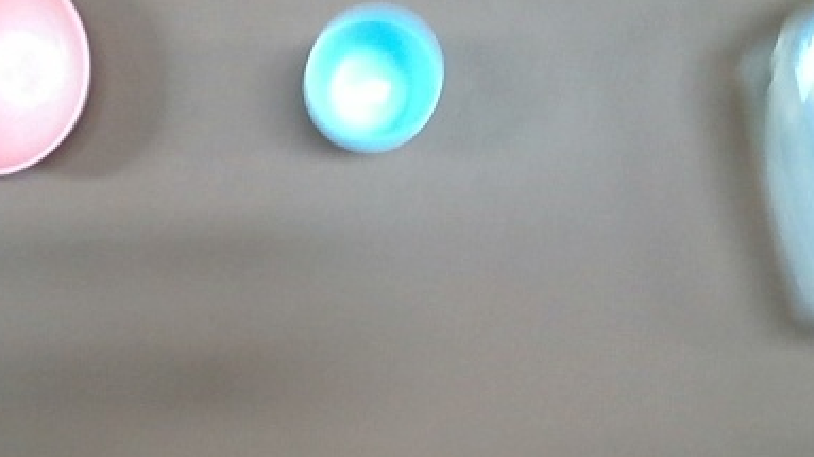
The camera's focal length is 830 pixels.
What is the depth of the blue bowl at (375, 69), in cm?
50.2
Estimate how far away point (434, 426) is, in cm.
57.0
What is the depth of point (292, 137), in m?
0.55
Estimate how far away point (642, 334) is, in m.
0.56
